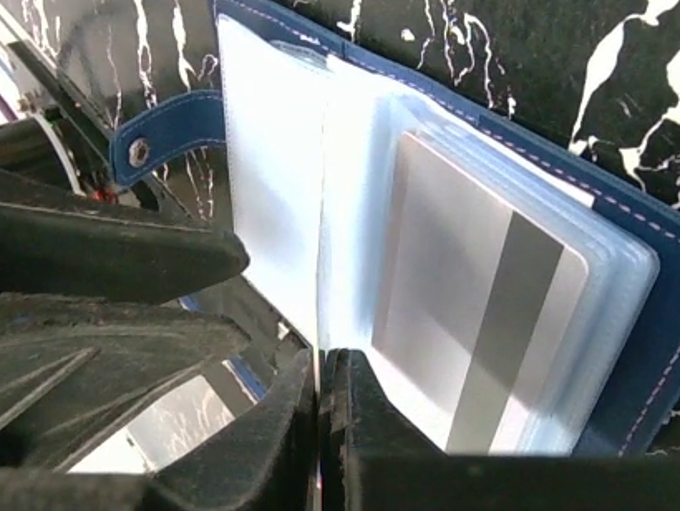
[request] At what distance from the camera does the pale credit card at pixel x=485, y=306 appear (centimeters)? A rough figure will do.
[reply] 14 centimeters.
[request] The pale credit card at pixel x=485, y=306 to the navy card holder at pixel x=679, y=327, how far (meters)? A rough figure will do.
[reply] 0.04 meters.
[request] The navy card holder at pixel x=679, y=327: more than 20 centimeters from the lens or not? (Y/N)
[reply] N.
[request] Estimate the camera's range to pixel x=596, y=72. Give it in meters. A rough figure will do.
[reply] 0.11 meters.
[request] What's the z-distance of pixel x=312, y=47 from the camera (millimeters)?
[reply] 165 millimeters.
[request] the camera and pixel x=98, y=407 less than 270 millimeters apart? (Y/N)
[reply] Y.
